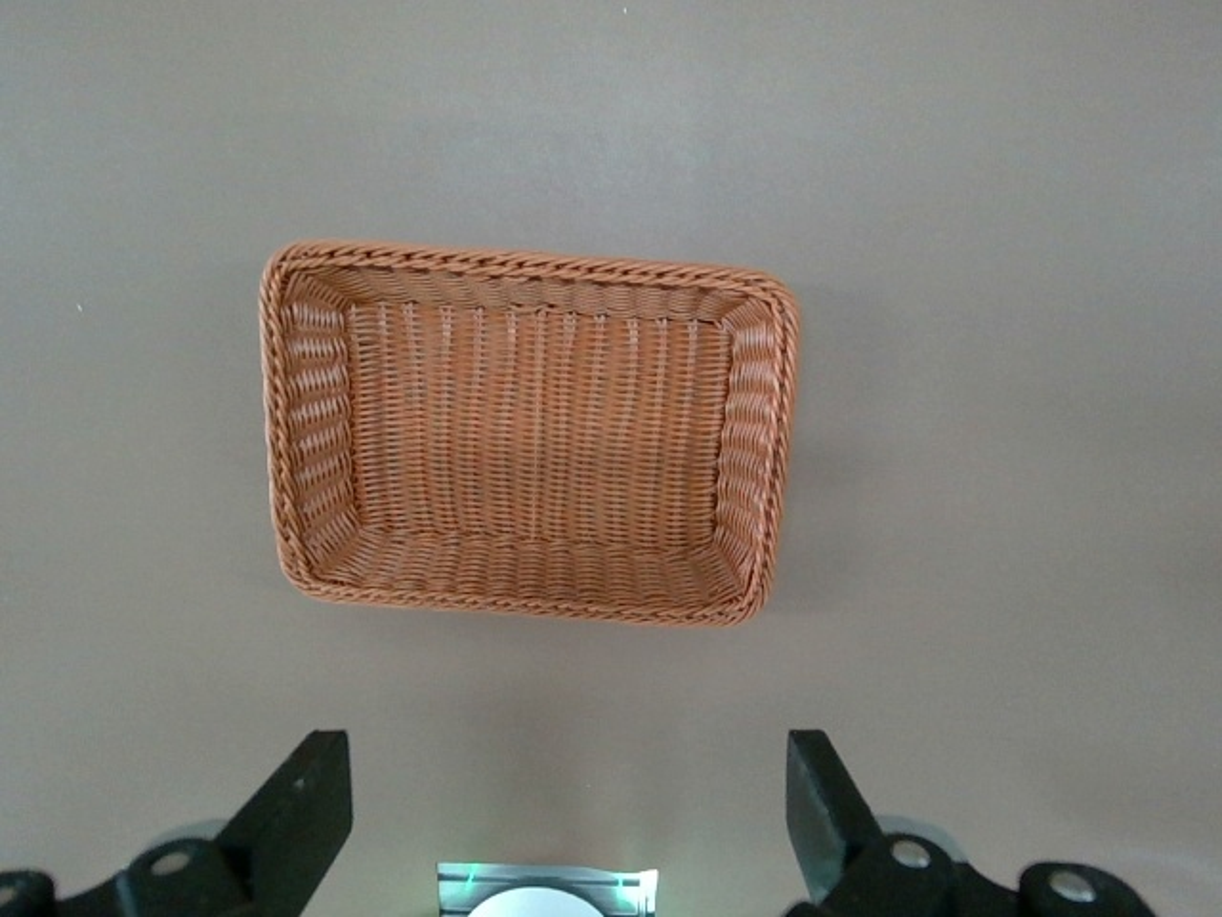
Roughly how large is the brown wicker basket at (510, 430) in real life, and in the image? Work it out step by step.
Actual span ~ 34.3 cm
Edges: (268, 415), (784, 451)
Apparent span = sqrt((784 - 268)**2 + (451 - 415)**2) = 517 px
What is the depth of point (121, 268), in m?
0.53
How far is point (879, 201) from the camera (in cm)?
51.1
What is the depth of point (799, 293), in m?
0.53
